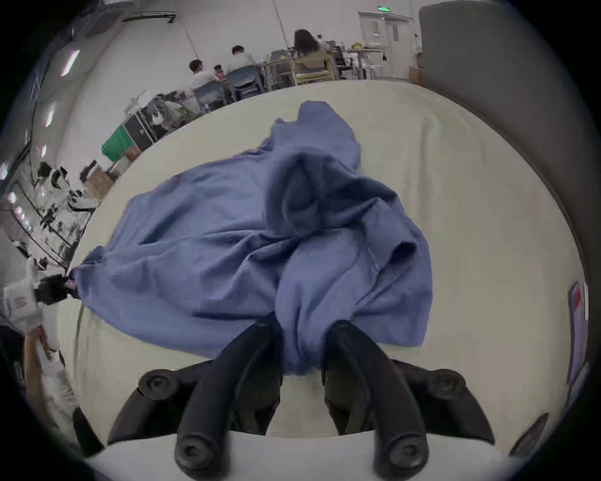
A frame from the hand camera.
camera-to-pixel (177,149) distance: 52 cm
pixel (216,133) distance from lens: 47 cm
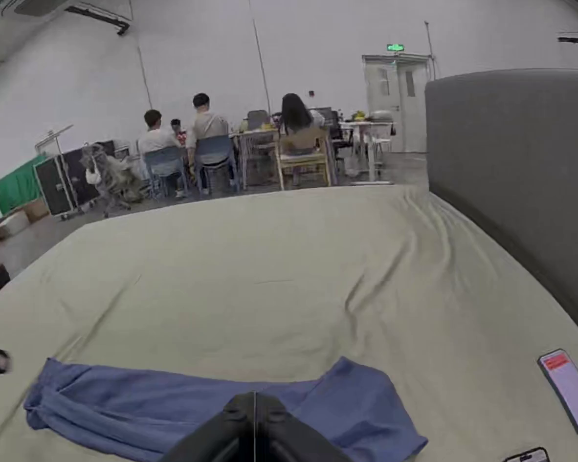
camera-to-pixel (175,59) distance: 510 cm
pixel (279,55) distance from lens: 514 cm
